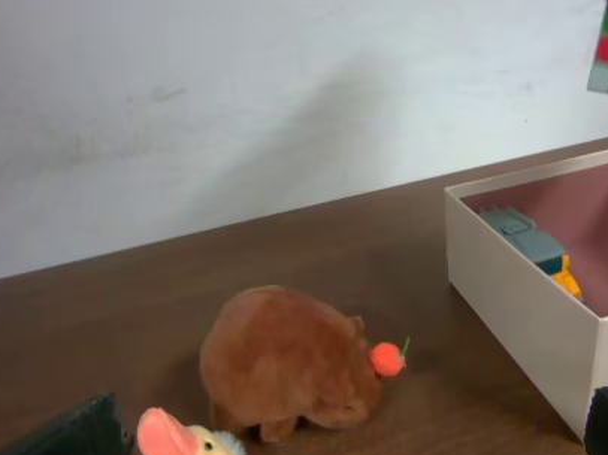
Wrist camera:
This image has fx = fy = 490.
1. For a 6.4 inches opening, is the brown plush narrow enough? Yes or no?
Yes
